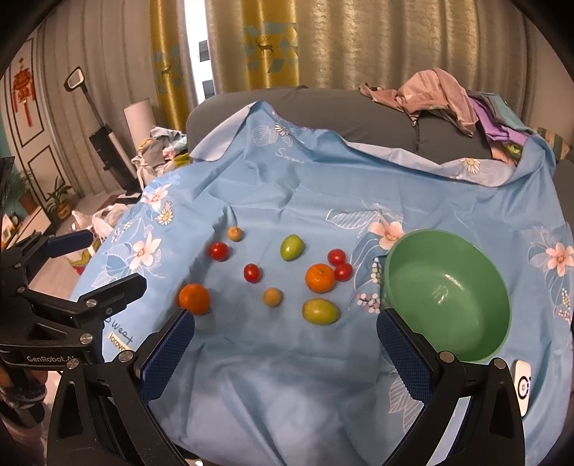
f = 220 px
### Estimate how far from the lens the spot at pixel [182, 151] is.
Looks like 73.2 cm.

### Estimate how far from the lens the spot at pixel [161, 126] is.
Looks like 103.1 cm.

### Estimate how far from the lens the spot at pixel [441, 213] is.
Looks like 39.1 cm.

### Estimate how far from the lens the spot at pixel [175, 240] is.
Looks like 40.3 cm.

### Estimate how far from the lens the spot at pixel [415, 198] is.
Looks like 45.0 cm.

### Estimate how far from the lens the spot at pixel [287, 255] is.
Looks like 34.8 cm.

